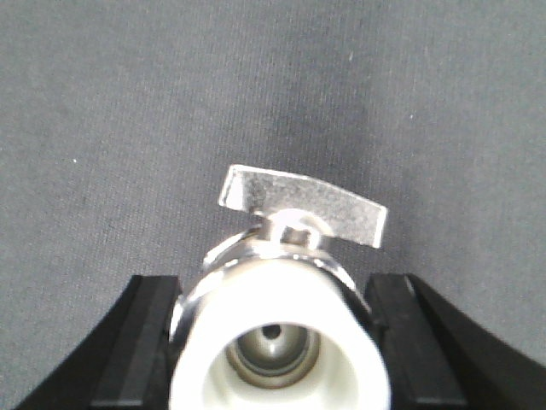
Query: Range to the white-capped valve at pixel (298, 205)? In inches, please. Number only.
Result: 4.7
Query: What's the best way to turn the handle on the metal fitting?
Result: Hold the body steady and turn the flat handle by its ends without forcing it.
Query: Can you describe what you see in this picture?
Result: A metal fitting with a flat silver handle and a round, hollow white end sits between two dark gripper fingers, above a dark grey surface with a few light specks.
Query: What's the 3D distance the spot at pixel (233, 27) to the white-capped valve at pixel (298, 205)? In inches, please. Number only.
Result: 7.8
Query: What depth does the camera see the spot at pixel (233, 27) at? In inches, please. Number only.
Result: 11.0
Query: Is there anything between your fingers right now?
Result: A metal fitting with a white end.
